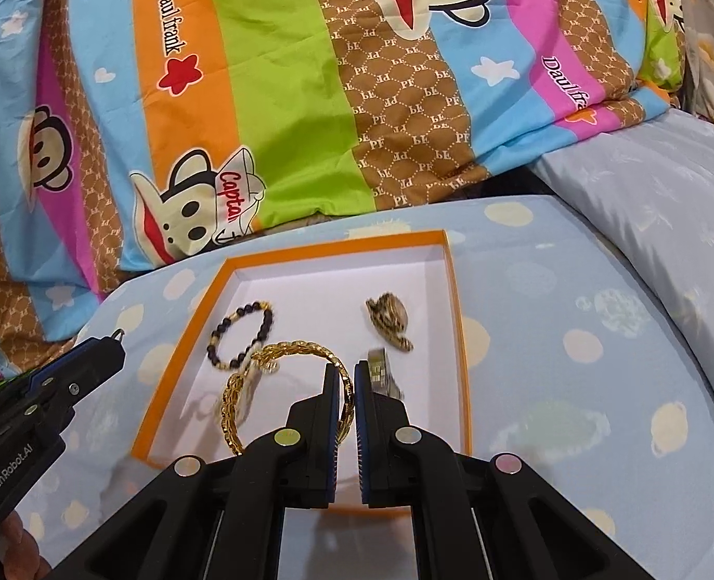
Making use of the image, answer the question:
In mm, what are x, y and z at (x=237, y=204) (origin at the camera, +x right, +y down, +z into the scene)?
(-163, -118, 413)

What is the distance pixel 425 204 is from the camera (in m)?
0.350

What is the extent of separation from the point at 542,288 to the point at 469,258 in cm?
7.0

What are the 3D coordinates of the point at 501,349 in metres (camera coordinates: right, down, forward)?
(0.096, 0.039, 0.197)

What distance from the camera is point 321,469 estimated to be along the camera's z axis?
6.6cm

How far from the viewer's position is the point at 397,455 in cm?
7.1

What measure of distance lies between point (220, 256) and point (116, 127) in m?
0.271

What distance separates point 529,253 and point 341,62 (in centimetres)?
32.6

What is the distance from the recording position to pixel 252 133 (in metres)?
0.363

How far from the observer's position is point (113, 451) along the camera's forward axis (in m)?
0.192

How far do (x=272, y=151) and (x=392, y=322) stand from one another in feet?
0.927

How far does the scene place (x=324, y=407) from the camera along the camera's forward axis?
0.090 metres

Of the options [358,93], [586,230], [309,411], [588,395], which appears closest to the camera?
[309,411]

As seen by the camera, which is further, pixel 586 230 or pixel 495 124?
pixel 495 124

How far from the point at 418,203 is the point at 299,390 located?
10.25 inches

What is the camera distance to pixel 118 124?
32.6 centimetres

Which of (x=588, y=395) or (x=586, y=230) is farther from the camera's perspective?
(x=586, y=230)

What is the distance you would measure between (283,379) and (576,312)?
221 millimetres

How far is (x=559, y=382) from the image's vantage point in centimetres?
16.7

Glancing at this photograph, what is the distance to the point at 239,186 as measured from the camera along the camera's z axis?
399 mm

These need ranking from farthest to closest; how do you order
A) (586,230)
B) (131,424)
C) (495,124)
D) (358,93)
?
(358,93)
(495,124)
(586,230)
(131,424)

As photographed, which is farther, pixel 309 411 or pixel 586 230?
pixel 586 230

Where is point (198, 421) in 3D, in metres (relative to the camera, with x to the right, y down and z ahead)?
(-0.118, 0.098, 0.206)
